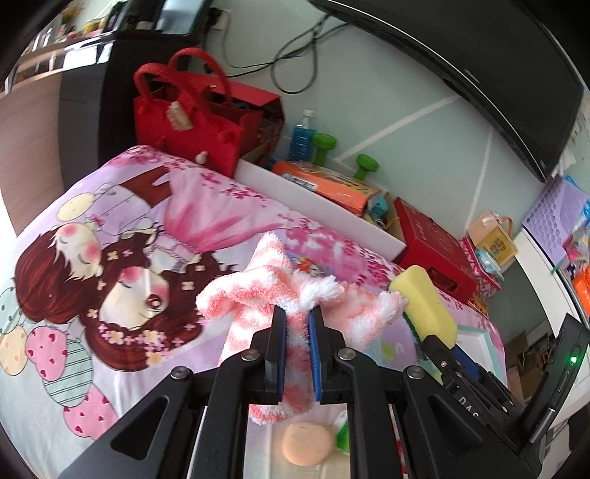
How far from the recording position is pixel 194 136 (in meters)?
0.394

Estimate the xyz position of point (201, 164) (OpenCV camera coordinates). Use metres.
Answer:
(-0.203, -0.196, 0.440)

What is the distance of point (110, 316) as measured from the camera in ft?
0.571

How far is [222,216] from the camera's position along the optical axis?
34.5cm

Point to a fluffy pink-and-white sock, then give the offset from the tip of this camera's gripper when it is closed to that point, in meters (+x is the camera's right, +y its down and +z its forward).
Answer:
(266, 290), offset (-0.014, -0.015, -0.014)

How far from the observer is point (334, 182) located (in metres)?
0.471

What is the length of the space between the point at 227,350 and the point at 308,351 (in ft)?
0.172

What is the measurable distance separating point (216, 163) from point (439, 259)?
0.607 m

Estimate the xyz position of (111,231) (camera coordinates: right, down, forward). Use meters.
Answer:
(-0.237, -0.029, 0.223)

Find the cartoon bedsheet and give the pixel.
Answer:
(110, 258)

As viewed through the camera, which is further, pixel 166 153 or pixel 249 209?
pixel 166 153

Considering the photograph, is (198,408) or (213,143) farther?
(213,143)

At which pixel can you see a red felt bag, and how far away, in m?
[184, 122], 0.358 m

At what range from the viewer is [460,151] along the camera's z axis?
0.548 m

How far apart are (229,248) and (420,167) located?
66.4cm

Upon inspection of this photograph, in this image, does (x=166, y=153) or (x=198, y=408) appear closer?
(x=198, y=408)

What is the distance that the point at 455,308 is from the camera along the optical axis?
0.452m

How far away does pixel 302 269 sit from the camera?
31.2 centimetres

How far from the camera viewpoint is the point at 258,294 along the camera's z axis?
119mm

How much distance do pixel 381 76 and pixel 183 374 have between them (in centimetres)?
76.5
